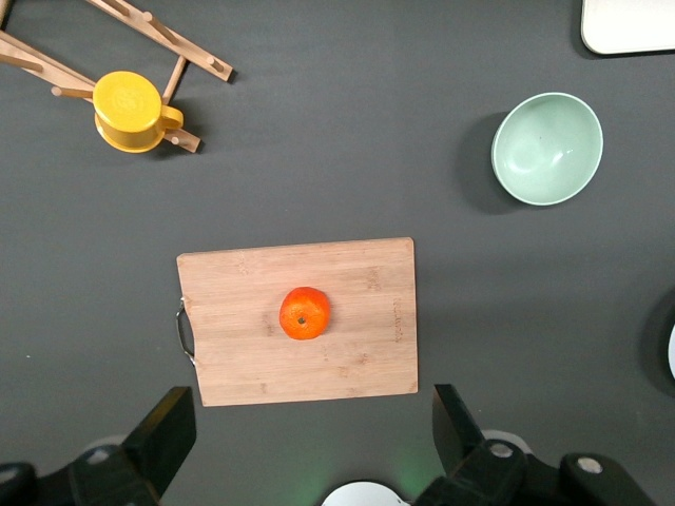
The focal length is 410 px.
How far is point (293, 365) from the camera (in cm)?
61.0
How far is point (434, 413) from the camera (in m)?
0.147
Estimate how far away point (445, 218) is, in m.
0.573
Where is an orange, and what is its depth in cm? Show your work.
Pixel: (306, 306)
Endpoints: (305, 287), (305, 338)
Apparent size = 338 - 287 = 51 px
Real size ≈ 7.0 cm
Distance = focal length × real size / apparent size = 410 × 7.0 / 51 = 56.3 cm
